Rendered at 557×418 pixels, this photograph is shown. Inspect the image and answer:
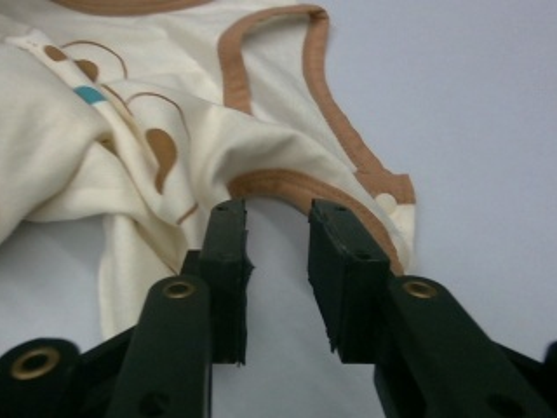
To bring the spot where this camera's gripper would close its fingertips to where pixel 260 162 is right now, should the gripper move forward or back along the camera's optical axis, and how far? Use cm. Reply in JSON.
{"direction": "forward", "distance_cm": 2.3}

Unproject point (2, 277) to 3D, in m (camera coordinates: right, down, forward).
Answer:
(-0.108, 0.027, 0.139)

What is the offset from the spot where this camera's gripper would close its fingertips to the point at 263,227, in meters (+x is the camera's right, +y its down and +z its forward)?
(-0.005, 0.001, 0.039)

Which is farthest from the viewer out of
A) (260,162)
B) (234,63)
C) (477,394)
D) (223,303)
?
(234,63)

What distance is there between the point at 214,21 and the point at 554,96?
0.176 m

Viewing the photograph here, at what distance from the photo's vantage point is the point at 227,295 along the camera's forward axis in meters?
0.074

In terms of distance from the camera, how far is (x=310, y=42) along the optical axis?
0.205 m

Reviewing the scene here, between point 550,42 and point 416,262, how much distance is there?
15.8cm

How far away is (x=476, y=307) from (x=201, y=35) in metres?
0.177

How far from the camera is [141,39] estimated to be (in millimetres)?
199

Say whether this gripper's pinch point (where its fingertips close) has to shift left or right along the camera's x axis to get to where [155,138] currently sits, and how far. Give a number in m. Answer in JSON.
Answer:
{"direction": "left", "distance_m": 0.041}

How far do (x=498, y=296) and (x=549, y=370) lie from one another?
9.5 cm

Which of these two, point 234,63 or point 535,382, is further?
point 234,63

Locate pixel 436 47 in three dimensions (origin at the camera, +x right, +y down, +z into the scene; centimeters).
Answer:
(8.4, -8.7, 21.0)

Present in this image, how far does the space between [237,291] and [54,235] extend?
111mm

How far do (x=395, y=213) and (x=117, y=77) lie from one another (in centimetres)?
14.8

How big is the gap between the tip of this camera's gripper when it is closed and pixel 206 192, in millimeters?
28

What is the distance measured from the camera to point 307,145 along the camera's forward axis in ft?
0.444

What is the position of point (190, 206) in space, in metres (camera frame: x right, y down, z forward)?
(-0.027, -0.001, 0.115)

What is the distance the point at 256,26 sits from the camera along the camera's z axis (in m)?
0.206

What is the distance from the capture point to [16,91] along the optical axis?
102mm

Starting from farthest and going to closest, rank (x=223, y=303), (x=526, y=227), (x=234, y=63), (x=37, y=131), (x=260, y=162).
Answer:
(x=234, y=63)
(x=526, y=227)
(x=260, y=162)
(x=37, y=131)
(x=223, y=303)

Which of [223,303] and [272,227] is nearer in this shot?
[223,303]

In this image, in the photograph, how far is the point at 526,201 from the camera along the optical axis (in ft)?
0.547

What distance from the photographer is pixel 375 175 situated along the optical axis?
0.549 feet

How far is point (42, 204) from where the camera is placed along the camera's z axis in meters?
0.121
